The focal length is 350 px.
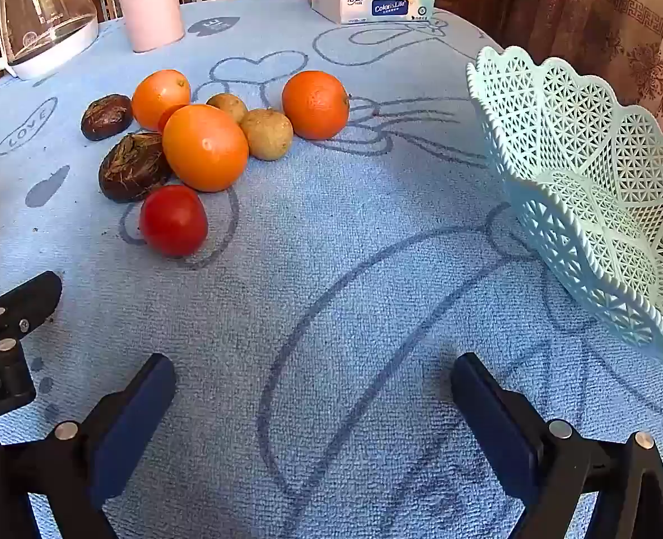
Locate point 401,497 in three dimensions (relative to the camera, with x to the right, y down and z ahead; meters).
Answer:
(0.022, 0.069, 0.086)

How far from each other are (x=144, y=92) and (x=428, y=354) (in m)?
0.202

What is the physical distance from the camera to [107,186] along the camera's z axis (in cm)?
13.8

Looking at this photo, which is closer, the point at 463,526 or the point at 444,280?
the point at 463,526

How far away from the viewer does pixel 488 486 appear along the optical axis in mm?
86

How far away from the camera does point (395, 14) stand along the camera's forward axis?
12.27 inches

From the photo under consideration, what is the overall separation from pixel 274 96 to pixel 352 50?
4.15 inches

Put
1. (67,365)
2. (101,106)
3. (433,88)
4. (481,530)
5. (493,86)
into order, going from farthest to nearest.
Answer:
(433,88) → (101,106) → (493,86) → (67,365) → (481,530)

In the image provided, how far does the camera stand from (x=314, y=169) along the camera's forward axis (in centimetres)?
16.5

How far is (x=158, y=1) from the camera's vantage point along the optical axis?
0.237 metres

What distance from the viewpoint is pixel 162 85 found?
161 mm

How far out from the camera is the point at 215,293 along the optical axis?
0.124 meters

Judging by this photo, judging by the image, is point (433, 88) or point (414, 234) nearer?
point (414, 234)

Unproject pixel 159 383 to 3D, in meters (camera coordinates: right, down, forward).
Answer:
(-0.052, 0.035, 0.092)

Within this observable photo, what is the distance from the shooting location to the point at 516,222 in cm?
15.4

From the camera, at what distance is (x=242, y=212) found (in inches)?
5.78

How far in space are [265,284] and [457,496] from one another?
0.332 ft

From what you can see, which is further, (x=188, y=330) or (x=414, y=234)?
(x=414, y=234)

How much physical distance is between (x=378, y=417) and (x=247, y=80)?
22.8cm

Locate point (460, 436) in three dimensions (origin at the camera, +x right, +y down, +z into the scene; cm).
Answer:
(4.3, 5.4, 9.7)

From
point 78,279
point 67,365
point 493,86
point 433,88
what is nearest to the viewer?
point 67,365

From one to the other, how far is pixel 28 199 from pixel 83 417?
15.2 centimetres

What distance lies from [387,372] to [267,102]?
17.7 centimetres
